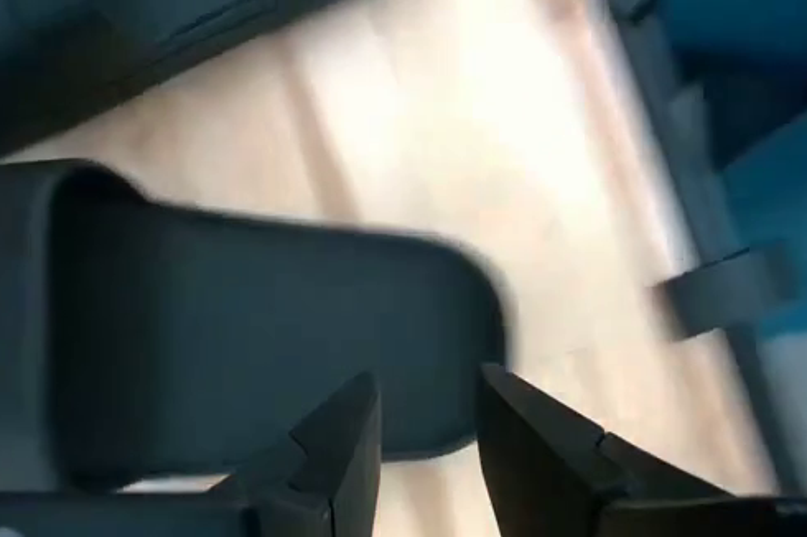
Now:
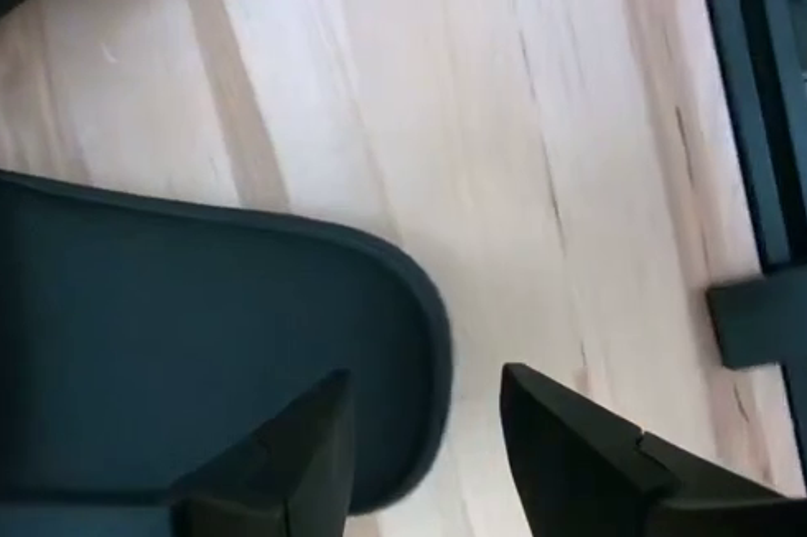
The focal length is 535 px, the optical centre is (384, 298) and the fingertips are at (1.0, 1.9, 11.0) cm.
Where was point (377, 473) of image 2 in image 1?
[441, 430]
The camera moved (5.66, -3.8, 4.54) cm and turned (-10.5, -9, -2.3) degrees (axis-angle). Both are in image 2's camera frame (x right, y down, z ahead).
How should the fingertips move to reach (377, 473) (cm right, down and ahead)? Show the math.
Match in image 1: (441, 430)
Lens distortion: small
Without the rotation = (441, 430) rotated by (10.5, 9, 2.3) degrees = (522, 335)
Shift in x = 522 − 377 = 145 px
Pixels from centre = 522 − 384 = 138 px
Depth = (focal length × move right − pixels from centre × move ahead) / shift = (535 × 5.66 − 138 × 4.54) / 145 = (3028.1 − 626.52) / 145 = 2401.58 / 145 = 16.6 cm
Right of the camera = (x − centre x) × depth / focal length = (377 − 384) × 16.6 / 535 = -0.2 cm
Down from the camera = (y − centre y) × depth / focal length = (473 − 298) × 16.6 / 535 = 5.4 cm
From the fingertips = (right, down, depth) − fingertips = (-0.2, 5.4, 16.6) − (1.0, 1.9, 11.0) = (-1.2, 3.5, 5.6) cm
If I closed now, would that point be between the fingertips? no
